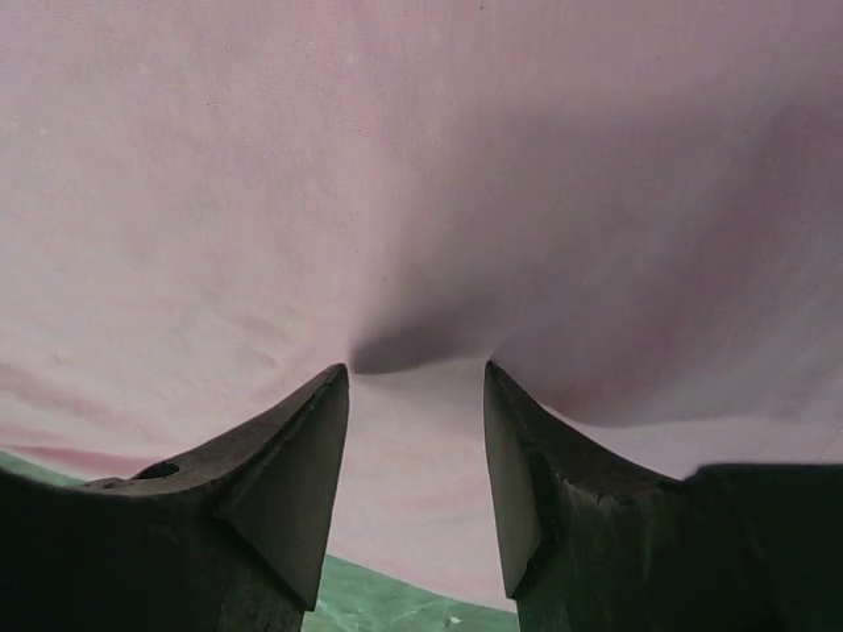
How far ahead, along the approach direction, is the pink cloth @ (x=258, y=191) from the gripper fingers? (in inches)
about 1.1 in
gripper to the pink cloth @ (x=258, y=191): go left or go right?
left
